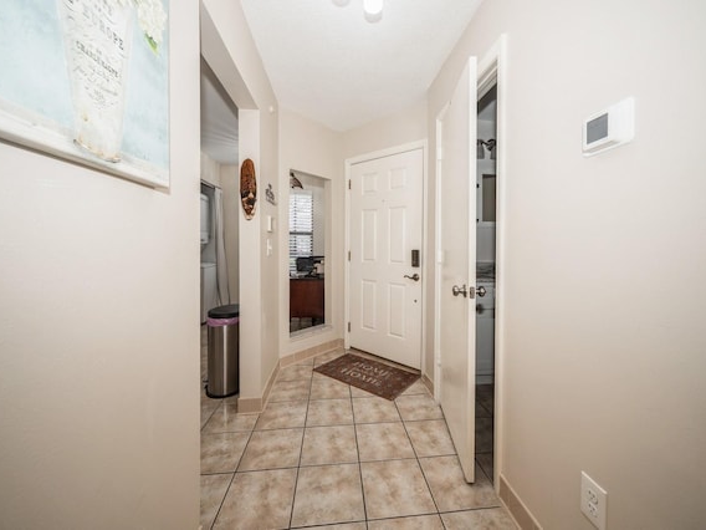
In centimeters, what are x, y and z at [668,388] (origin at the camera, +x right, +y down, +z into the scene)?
(81, 32, 67)

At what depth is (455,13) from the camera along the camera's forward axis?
5.26 ft

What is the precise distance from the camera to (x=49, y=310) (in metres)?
0.55

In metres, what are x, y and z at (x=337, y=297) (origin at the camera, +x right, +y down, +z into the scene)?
(-0.18, 0.40, 3.32)

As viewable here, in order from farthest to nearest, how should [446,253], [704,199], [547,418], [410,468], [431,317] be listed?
1. [431,317]
2. [446,253]
3. [410,468]
4. [547,418]
5. [704,199]

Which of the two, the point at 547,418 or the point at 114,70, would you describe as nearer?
the point at 114,70

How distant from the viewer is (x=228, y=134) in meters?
3.53

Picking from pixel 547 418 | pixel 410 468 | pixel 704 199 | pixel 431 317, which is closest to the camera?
pixel 704 199

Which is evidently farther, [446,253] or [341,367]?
[341,367]

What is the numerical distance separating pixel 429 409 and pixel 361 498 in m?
0.92

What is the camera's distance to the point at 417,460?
156cm

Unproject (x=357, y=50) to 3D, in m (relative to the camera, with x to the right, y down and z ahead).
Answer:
(0.04, -1.55, 1.95)

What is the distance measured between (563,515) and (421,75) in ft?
9.13

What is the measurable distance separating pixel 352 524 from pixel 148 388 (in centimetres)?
107

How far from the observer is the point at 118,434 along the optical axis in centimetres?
71

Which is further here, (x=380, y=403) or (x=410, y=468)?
(x=380, y=403)

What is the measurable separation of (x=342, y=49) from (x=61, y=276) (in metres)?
2.15

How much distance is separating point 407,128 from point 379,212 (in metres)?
0.86

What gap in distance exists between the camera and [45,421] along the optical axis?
0.54m

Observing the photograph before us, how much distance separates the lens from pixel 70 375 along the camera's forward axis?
1.93 feet

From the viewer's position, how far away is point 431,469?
1499 millimetres

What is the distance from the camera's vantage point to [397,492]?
1364mm

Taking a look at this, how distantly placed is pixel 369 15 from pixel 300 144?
1.45 meters
